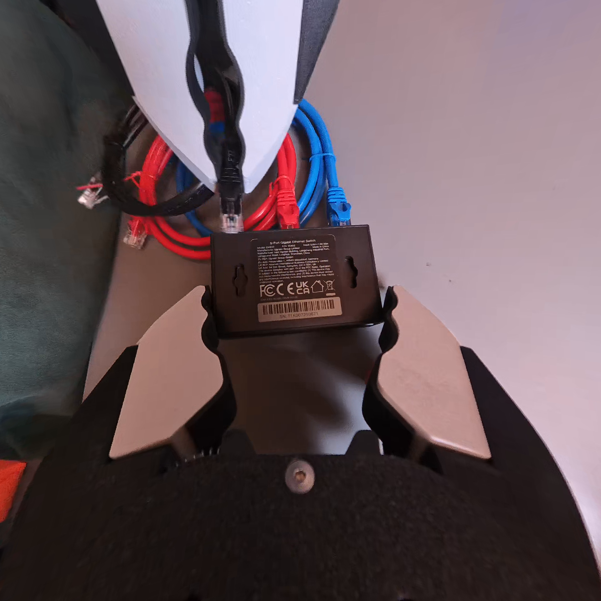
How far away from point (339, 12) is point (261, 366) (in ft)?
0.845

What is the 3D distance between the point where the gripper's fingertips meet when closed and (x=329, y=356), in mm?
46

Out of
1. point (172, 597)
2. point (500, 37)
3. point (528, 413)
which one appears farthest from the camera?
point (500, 37)

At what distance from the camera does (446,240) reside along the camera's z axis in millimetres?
140

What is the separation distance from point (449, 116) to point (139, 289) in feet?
0.811

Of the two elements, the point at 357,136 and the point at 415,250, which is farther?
the point at 357,136

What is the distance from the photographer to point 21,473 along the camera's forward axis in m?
1.258

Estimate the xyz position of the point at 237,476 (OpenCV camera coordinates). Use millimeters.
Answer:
(-12, 35, 50)

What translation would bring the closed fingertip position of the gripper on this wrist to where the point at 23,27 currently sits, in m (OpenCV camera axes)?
(-0.199, -0.189, 0.038)

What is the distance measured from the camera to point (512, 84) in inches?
5.54

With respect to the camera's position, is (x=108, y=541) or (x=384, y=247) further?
(x=384, y=247)

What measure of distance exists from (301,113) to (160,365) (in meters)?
0.175

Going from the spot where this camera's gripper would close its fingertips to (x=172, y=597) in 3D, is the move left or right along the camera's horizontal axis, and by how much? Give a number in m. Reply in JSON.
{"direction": "left", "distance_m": 0.018}

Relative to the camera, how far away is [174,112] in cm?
10.5

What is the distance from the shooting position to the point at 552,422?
116mm

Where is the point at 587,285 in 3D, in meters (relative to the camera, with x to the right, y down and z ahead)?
(0.135, -0.007, 0.118)

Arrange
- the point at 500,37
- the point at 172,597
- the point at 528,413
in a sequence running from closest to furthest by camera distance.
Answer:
the point at 172,597 < the point at 528,413 < the point at 500,37

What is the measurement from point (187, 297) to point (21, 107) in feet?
0.677

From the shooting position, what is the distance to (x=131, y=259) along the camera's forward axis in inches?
8.37

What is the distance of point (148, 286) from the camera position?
0.203m

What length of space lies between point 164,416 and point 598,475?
0.175 metres

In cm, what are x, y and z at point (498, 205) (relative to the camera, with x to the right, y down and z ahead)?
(10.6, -5.1, 13.4)

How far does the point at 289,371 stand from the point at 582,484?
142 millimetres

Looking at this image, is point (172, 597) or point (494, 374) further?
point (494, 374)

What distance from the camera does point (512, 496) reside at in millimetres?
50

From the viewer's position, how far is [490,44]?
14.7 centimetres

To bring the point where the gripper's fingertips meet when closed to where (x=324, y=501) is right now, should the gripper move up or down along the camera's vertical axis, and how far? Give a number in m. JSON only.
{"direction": "down", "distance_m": 0.045}
